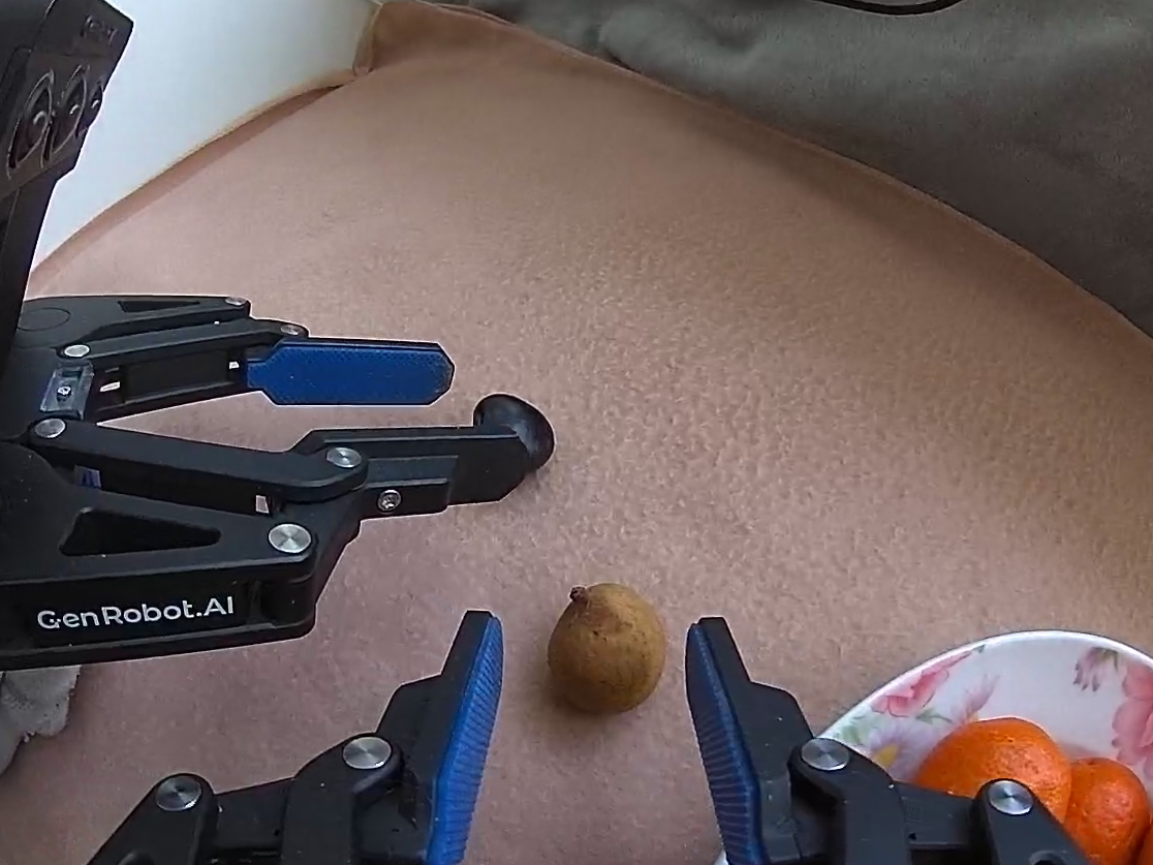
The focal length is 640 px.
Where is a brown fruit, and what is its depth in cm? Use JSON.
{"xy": [606, 662], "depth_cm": 13.3}
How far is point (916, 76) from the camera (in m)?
0.19
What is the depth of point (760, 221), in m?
0.24
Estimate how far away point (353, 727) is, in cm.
14.4
